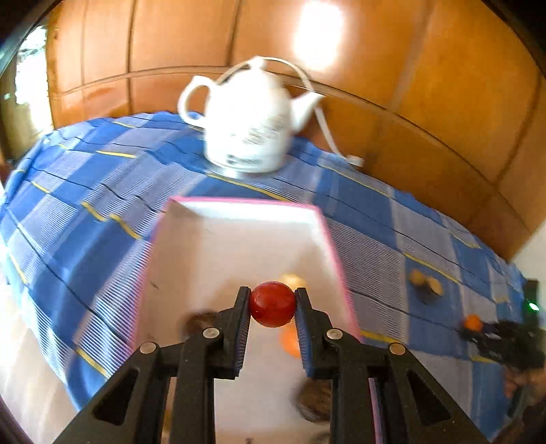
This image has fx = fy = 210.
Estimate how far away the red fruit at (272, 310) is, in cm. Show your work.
Actual size ≈ 2.4 cm
Endpoints: (272, 281), (272, 327)
Size in the image = 327 − 281 = 46 px
Depth = focal length × actual size ÷ size in the image = 210 × 2.4 ÷ 46 = 11.0 cm
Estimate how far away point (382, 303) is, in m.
0.221
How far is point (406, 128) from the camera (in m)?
0.344
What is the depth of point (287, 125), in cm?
29.2
